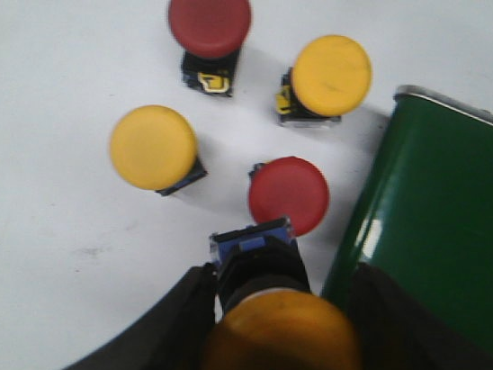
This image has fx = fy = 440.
Query: Tell me the width of the yellow button at (332, 69) in the real world. [inches]
Result: To grasp the yellow button at (332, 69), the gripper must open about 1.5 inches.
Query: What is the distance between the camera and the yellow button at (332, 69)? [inches]
Result: From the lens, the yellow button at (332, 69) is about 8.2 inches away.
Query: Length of the straight line joining the yellow button at (332, 69) and the red button at (210, 27)? [inches]
Result: Between the yellow button at (332, 69) and the red button at (210, 27), the distance is 2.3 inches.
